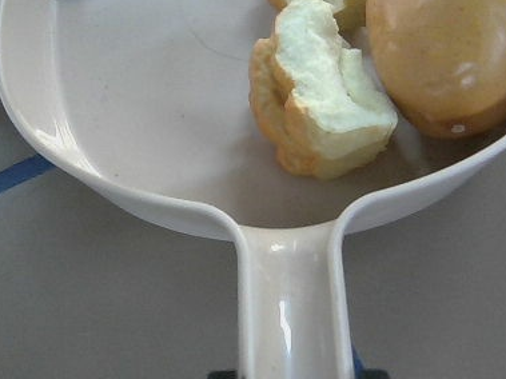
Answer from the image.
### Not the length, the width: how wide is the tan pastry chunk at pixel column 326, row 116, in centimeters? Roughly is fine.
5

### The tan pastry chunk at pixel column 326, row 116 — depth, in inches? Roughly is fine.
9

